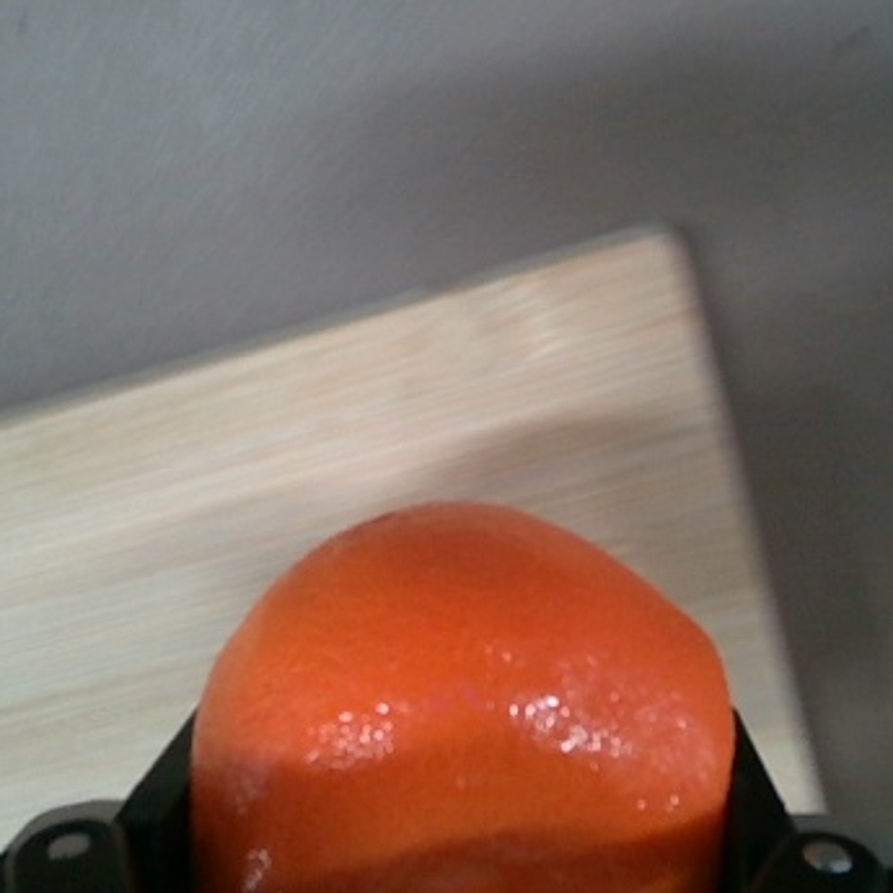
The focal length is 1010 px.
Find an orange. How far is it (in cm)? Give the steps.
Pixel: (464, 736)
Opposite edges: (195, 755), (731, 755)
Size in pixels = 731 - 195 = 536 px
True size: about 6.8 cm
Distance from the camera = focal length * true size / size in pixels = 1010 * 6.8 / 536 = 12.8 cm
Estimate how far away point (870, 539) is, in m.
0.211
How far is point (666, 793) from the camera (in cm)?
12.3
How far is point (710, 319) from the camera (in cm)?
19.8
